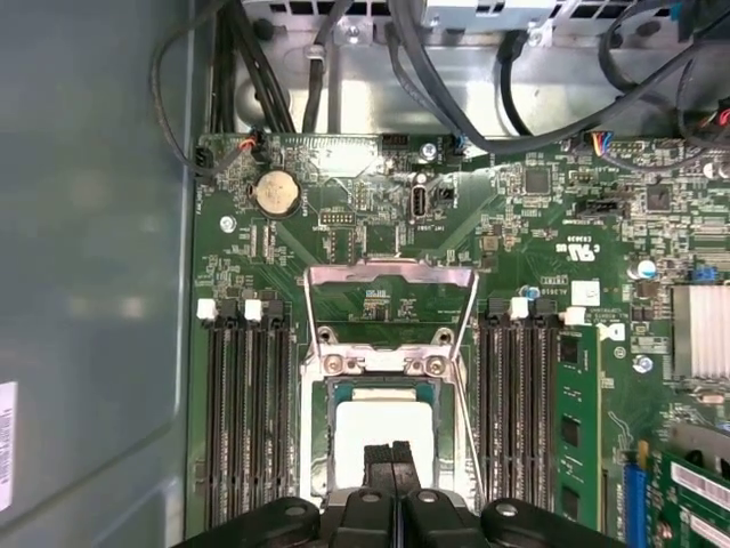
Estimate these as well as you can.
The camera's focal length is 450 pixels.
Question: Point <583, 476> closer than 31 cm to the lens? Answer yes or no.
Answer: Yes

Question: distance from camera to point <616, 337>?
Answer: ~21 cm

Question: From the camera, how far is point <197, 460>?
Answer: ~21 cm

Question: please estimate depth for point <216, 414>
Answer: ~20 cm

Question: I'm wondering how far point <585, 174> is from point <177, 380>.
Answer: ~21 cm

Question: What's the camera's distance to point <585, 174>?
Answer: ~21 cm

Question: From the camera's point of view, is point <509, 446> more than 30 cm away? Answer yes or no.
Answer: No

